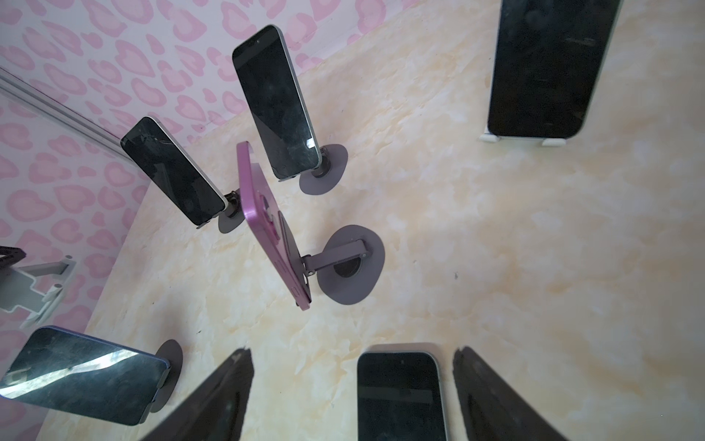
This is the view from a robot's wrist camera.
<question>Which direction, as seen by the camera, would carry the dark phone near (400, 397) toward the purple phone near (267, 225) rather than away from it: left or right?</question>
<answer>left</answer>
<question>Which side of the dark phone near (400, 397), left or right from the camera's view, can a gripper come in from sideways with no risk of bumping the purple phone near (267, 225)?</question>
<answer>right</answer>
